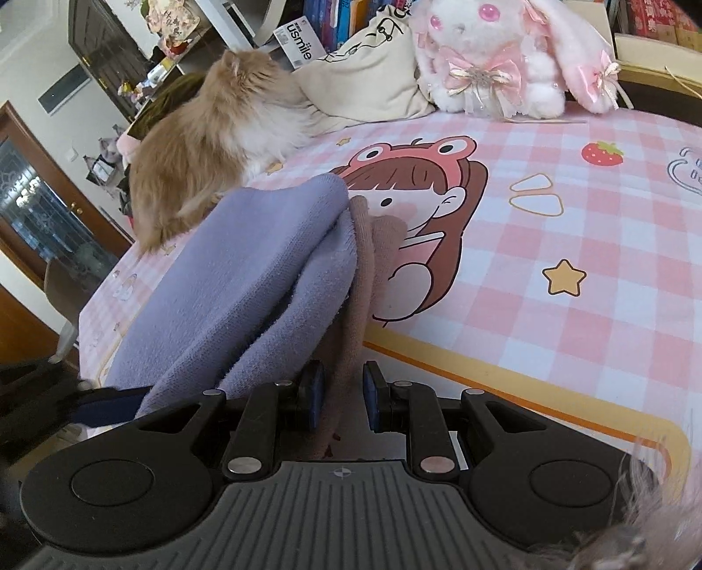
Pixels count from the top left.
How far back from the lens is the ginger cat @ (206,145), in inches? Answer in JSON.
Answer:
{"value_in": 16.9}
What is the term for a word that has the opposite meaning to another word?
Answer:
A word with the opposite meaning to another is called an antonym.
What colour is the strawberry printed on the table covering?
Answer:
Red.
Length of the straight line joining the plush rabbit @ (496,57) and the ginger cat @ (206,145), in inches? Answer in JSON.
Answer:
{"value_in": 15.9}
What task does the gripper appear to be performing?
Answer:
The gripper appears to be handling folded fabric on a table.
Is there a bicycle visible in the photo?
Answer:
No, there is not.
